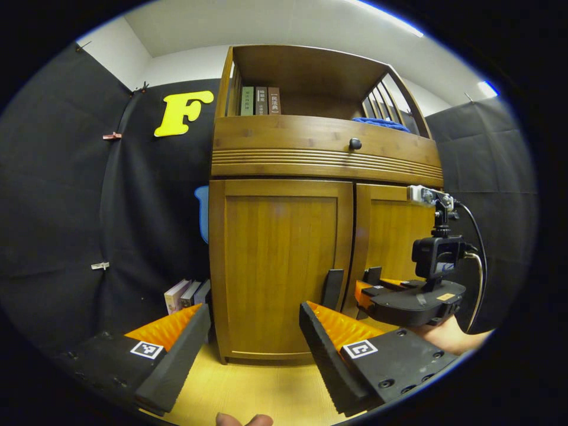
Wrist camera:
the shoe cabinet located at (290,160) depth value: 13.8 inches
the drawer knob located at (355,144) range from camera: 13.2 inches
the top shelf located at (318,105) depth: 29.1 inches
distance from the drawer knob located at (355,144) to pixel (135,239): 37.1 inches
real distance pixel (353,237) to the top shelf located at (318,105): 28.5 inches
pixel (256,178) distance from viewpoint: 13.8 inches
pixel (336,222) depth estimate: 14.1 inches
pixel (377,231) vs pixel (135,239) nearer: pixel (377,231)
